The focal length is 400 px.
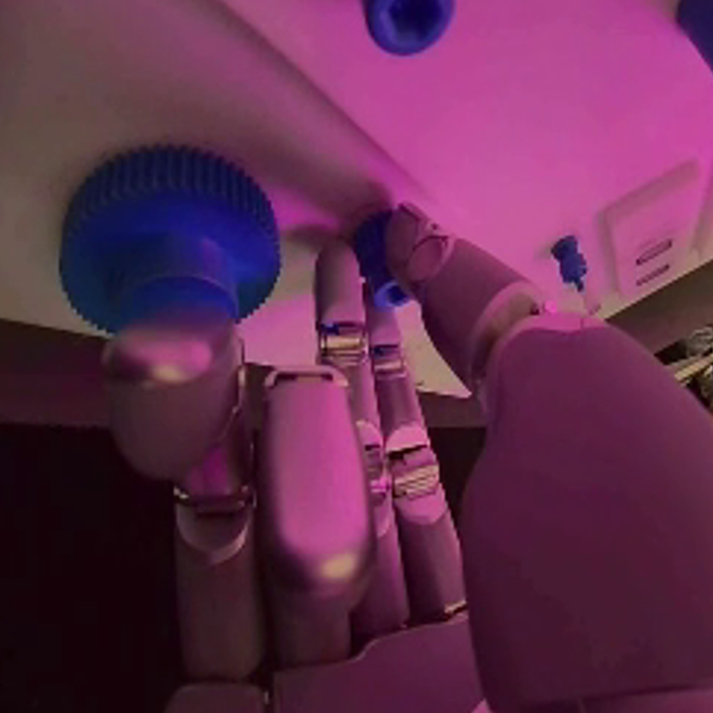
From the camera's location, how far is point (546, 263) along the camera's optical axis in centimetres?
17.8

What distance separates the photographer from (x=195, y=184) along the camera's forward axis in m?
0.09

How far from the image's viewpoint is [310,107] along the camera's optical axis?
8.9 centimetres

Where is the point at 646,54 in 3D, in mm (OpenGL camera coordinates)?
(69, 66, -73)

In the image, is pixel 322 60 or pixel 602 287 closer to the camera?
pixel 322 60

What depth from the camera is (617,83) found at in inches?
3.25

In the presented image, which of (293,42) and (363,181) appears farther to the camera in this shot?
(363,181)

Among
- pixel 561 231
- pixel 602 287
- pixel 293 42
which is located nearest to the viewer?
pixel 293 42

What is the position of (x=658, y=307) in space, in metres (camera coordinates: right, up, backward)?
(0.282, 0.042, -0.301)

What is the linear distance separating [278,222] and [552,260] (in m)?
0.13

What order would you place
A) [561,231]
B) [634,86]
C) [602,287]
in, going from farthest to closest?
[602,287] > [561,231] > [634,86]

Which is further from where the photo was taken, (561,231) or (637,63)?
(561,231)

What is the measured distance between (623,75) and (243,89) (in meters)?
0.10

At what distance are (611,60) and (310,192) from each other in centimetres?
8.6

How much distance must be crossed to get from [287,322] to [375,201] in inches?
2.59

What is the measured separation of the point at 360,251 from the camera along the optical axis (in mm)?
129

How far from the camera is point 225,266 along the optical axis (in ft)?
0.33

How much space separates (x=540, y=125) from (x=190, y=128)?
8.9 cm

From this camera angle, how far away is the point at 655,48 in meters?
0.07

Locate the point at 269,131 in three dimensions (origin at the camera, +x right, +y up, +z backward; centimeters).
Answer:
(-2.3, 4.3, -9.2)

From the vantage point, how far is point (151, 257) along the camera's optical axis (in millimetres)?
89

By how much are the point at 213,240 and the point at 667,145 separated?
0.510ft

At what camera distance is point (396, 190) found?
11.9cm
